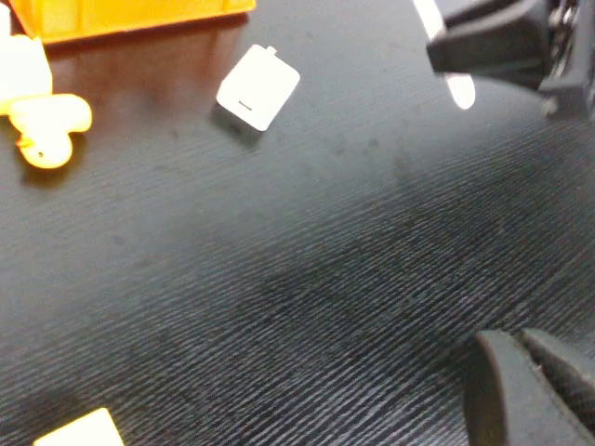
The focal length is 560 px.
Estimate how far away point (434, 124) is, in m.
0.549
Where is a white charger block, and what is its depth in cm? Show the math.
Location: (258, 85)
Endpoints: (237, 116), (277, 57)
Apparent size = √((277 − 237)² + (116 − 57)²) = 71 px
Real size ≈ 5.9 cm
Depth = focal length × real size ÷ apparent size = 560 × 5.9 ÷ 71 = 46.5 cm
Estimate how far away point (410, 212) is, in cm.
48.4
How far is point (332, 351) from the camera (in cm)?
39.5
